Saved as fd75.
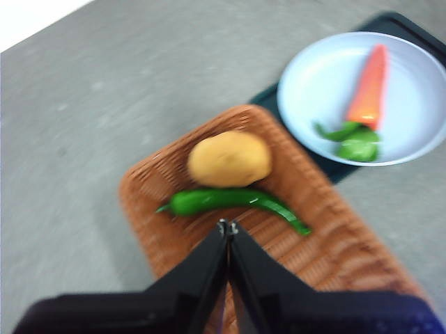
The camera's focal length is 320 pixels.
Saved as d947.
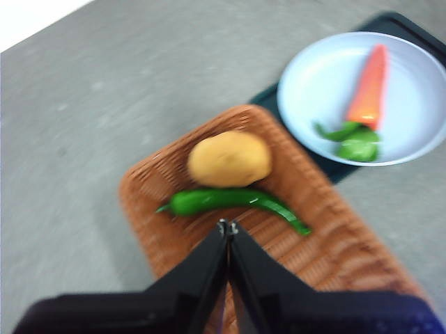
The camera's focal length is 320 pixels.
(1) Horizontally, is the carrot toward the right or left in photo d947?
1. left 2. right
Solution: 2
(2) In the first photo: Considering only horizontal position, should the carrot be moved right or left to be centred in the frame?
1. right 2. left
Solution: 2
